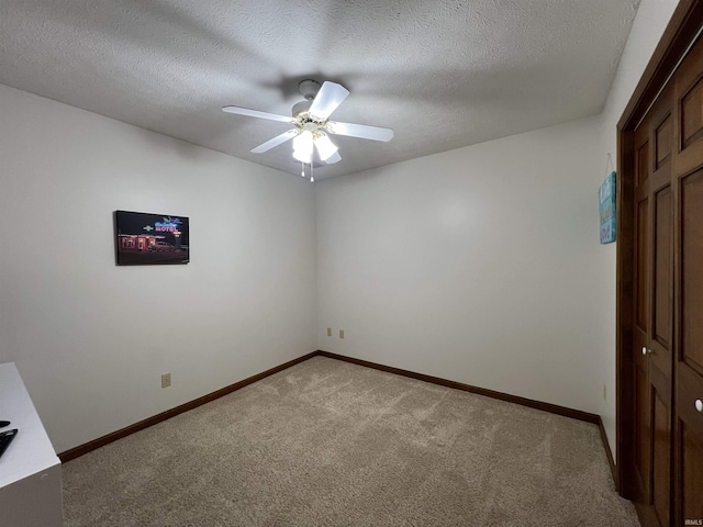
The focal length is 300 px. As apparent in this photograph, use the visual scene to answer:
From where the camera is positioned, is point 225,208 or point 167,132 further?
point 225,208

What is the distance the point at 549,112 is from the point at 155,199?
3.22 m

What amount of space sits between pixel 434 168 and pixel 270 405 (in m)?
2.85

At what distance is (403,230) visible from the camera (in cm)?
343

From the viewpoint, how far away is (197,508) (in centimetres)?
166

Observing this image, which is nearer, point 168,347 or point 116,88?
point 116,88

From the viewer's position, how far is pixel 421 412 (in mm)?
2672

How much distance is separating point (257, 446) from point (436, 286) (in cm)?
217

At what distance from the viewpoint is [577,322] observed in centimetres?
251

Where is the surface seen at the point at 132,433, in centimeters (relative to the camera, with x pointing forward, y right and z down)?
(239, -172, 133)

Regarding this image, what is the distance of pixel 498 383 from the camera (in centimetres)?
290

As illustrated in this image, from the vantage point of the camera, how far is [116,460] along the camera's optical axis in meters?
2.07

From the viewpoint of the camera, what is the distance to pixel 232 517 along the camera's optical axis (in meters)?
1.60

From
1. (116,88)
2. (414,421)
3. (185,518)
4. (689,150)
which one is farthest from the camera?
(414,421)

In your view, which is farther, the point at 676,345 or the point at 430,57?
the point at 430,57

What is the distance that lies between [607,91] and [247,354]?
3.77 metres

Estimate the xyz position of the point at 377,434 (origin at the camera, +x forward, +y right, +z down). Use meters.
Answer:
(2.35, 0.20, 1.31)

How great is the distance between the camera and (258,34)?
1485 mm

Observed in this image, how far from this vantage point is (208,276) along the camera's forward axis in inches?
117

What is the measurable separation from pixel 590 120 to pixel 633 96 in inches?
48.4

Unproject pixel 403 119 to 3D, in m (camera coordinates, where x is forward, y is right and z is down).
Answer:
(2.39, 0.41, -1.13)

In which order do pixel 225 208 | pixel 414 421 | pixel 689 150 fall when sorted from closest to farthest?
pixel 689 150 → pixel 414 421 → pixel 225 208

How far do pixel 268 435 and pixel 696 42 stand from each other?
3001 millimetres
